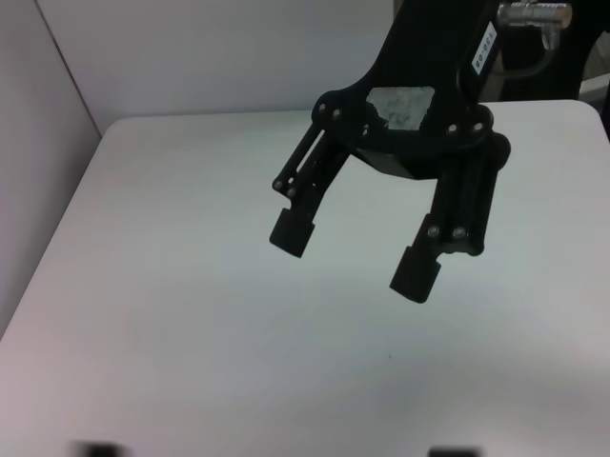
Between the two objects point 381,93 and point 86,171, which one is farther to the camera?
point 86,171

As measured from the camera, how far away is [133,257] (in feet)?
2.233

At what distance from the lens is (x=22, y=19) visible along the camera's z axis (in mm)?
730

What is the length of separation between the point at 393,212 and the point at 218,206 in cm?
21.4

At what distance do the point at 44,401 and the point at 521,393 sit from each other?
448 mm

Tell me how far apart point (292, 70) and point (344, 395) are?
0.468 meters

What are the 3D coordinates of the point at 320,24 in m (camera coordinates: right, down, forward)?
(0.021, -0.272, 0.755)

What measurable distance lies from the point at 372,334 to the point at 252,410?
13.7cm

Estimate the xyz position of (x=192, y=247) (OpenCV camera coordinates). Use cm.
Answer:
(-13.1, 1.4, 68.1)

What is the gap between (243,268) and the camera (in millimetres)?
650

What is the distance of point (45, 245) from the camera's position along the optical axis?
30.14 inches

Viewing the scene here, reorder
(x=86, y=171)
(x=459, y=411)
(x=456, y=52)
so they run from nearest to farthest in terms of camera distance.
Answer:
(x=456, y=52), (x=459, y=411), (x=86, y=171)

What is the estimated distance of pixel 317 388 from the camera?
1.800 feet

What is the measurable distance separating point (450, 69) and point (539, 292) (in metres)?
0.368

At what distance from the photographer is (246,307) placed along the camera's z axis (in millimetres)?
616

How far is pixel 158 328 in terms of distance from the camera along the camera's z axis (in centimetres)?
61.0

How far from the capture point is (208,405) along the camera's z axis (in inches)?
21.66

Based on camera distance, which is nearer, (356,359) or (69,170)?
(356,359)

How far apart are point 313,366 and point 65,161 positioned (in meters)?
0.490

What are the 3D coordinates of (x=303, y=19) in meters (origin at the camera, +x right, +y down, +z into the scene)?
(-0.001, -0.276, 0.750)

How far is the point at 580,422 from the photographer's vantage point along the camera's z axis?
507mm

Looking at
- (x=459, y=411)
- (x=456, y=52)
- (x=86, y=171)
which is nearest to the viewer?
(x=456, y=52)

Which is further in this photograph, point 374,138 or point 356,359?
point 356,359
